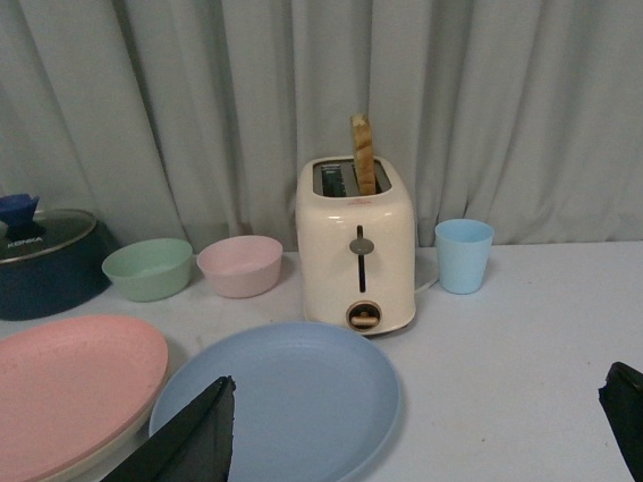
[request] In the tool frame, what's the up-or-down component of the offset to the blue plate seen at (319, 402) from the tool axis? Round it.
[reply] Down by 0.26 meters.
[request] Is the blue plate seen at (319, 402) found on the right side of the jaws from the camera's view? Answer yes or no.
[reply] No.
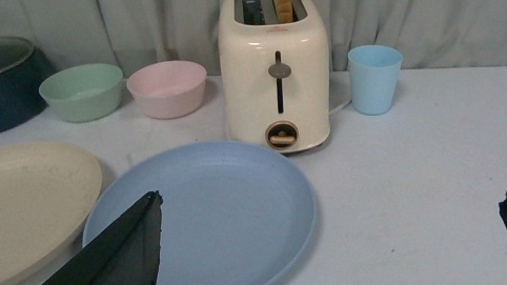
[request] In the tool frame, what's the up-or-down component of the offset to the blue plate seen at (240, 204) from the tool axis? Round it.
[reply] Down by 0.26 meters.
[request] Is the blue plate seen at (240, 204) found on the right side of the jaws from the camera's view? Answer yes or no.
[reply] No.
